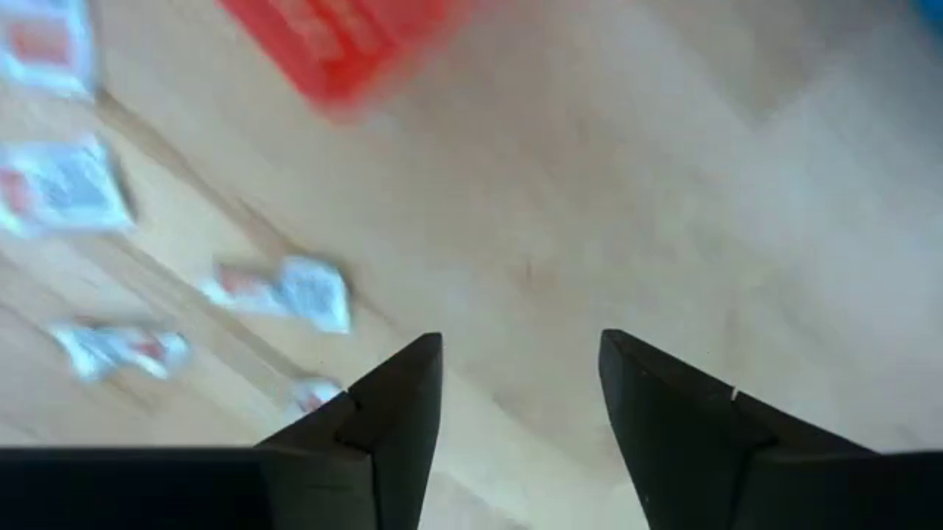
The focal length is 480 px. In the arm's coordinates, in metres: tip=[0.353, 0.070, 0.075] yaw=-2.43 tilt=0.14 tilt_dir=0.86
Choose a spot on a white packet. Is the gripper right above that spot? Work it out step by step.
White packet: at (61, 192)
Going straight down, the gripper lands at: (531, 243)
Offset right in the picture ≈ -0.186 m
Offset up in the picture ≈ 0.016 m
Picture right, in the arm's axes = (cos(yaw), sin(yaw)) = (cos(-2.43), sin(-2.43)) = (-0.757, -0.653)
Picture up, in the arm's axes = (-sin(yaw), cos(yaw)) = (0.653, -0.757)
Move = offset right × picture right + offset up × picture up = -0.186 × (-0.757, -0.653) + 0.016 × (0.653, -0.757) = (0.151, 0.109) m
New position = tip + move = (0.353, 0.070) + (0.151, 0.109) = (0.504, 0.179) m
Length of the move = √(0.151² + 0.109²) = 0.186 m
Lined up (within 0.02 m)? 0.186 ≥ 0.02, so no
